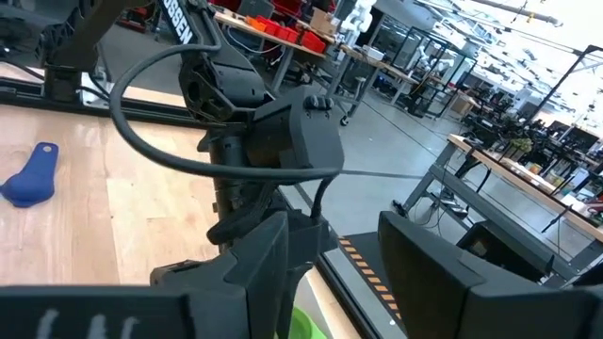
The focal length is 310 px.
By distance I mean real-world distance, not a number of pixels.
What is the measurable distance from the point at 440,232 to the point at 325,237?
2.848m

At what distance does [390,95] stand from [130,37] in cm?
432.7

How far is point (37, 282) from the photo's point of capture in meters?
0.331

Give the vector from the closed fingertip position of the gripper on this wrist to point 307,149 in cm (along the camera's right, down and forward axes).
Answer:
(-0.6, -3.5, 11.8)

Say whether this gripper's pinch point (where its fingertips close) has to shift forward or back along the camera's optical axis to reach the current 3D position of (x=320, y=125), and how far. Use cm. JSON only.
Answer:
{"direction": "forward", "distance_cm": 13.7}

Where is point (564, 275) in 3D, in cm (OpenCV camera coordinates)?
(165.7, 65.3, 190.1)

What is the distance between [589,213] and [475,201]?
26.69 inches

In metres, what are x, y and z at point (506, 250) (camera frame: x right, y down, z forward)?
(1.354, 0.517, 1.999)

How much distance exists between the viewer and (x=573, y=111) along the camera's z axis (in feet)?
10.207

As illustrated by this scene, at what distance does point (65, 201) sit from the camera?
0.427m

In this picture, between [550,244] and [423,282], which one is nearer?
[423,282]

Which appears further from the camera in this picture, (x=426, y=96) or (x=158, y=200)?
(x=426, y=96)

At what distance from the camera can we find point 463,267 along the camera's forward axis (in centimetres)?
6.4

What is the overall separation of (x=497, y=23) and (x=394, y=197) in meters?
3.806

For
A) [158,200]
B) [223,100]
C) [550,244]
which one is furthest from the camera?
[550,244]

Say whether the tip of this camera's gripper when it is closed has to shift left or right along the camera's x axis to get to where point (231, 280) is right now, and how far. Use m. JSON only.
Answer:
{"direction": "left", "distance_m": 0.024}

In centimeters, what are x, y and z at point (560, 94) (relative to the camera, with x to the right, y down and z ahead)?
(272.2, -81.5, 317.9)

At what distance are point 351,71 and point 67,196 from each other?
12.792 ft

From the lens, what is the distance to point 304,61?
4.031 meters

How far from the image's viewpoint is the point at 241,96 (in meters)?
0.285

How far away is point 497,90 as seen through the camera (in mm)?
4705

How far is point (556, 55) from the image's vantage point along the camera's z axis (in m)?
4.296

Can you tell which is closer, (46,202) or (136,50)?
(46,202)

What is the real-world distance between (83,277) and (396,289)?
1.311ft

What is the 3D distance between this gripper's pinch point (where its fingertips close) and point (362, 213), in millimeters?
2470

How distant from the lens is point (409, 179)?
366.8cm

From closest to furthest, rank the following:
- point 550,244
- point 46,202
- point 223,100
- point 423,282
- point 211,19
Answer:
point 423,282 → point 223,100 → point 211,19 → point 46,202 → point 550,244
